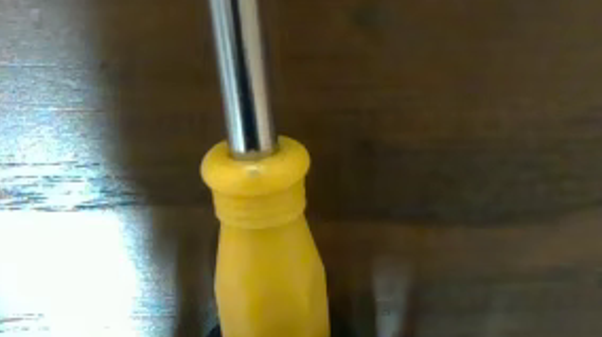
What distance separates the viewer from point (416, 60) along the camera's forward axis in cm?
7.1

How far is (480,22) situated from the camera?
2.74 inches

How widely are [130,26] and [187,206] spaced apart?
21mm

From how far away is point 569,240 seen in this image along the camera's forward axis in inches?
3.19

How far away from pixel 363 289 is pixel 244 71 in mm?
32

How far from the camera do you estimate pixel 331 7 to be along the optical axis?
6.9cm

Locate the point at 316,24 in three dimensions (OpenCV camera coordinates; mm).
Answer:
(2, -14, 69)

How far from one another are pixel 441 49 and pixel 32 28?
0.041 metres

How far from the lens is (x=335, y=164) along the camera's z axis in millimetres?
76

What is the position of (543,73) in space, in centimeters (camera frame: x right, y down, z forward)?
(2.5, -1.0, 7.2)

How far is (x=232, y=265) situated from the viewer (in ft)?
0.232

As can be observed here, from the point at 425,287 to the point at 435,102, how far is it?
0.024 metres

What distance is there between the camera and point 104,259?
0.270 feet

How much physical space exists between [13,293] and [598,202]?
0.233ft

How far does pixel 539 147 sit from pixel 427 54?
0.017 metres

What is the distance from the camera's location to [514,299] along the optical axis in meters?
0.085

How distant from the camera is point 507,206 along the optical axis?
0.259ft

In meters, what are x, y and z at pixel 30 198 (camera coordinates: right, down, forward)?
(-0.031, 0.003, 0.078)
